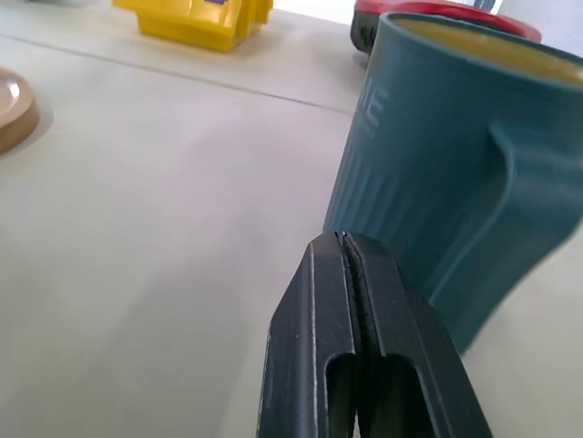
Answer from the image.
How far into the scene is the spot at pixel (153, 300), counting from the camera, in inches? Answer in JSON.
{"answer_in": 5.4}
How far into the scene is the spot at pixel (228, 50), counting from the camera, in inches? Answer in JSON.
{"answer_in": 15.1}
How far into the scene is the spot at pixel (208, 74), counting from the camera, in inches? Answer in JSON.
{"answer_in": 12.9}
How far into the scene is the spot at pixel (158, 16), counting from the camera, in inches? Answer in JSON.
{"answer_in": 13.3}
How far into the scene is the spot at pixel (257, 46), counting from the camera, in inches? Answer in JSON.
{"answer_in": 16.6}
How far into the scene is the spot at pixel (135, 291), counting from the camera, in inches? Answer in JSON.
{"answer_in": 5.4}
